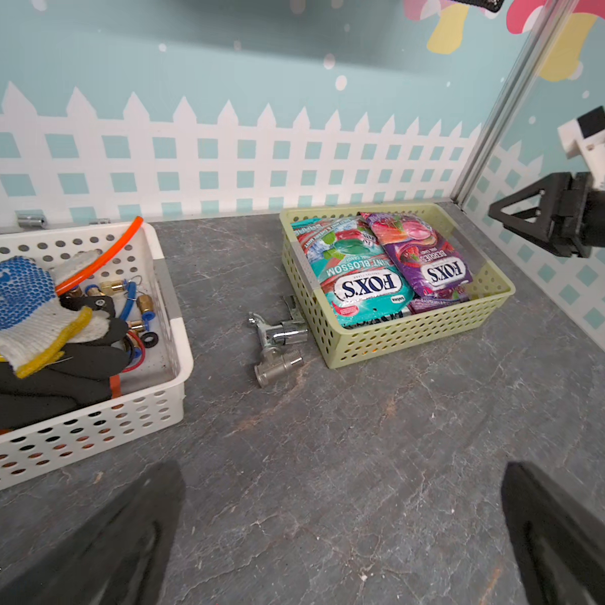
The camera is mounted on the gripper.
end effector tip to the basket at (346, 347) distance = 11.5 inches
